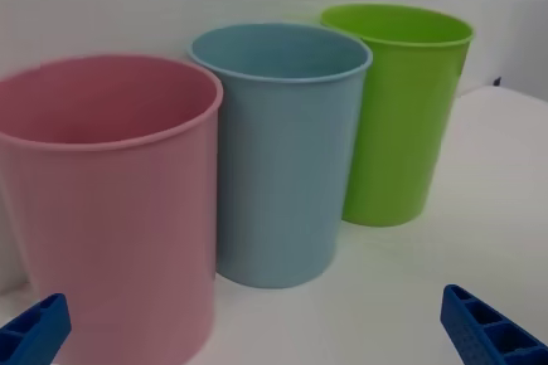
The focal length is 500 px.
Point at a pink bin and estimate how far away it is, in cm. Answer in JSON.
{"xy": [112, 224], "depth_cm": 31.4}
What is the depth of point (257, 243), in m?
0.465
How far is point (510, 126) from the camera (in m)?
0.835
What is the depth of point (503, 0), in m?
0.870
